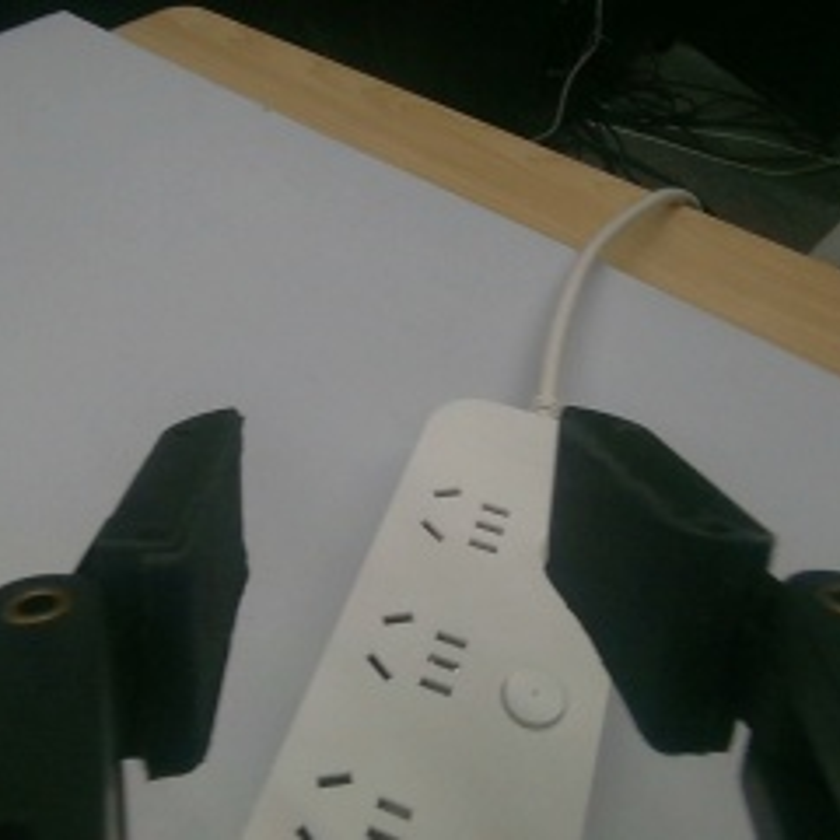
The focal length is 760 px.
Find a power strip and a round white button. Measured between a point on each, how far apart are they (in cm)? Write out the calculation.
Power strip: at (439, 747), depth: about 17.1 cm
Round white button: at (533, 691), depth: about 17.8 cm
Gap across the image: about 2.5 cm
Depth gap = 17.8 - 17.1 = 0.7 cm
Total distance = sqrt(gap across the image^2 + depth gap^2) = sqrt(2.5^2 + 0.7^2) = 2.6 cm
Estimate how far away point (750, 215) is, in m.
1.467
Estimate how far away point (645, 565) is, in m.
0.078
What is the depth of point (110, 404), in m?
0.280
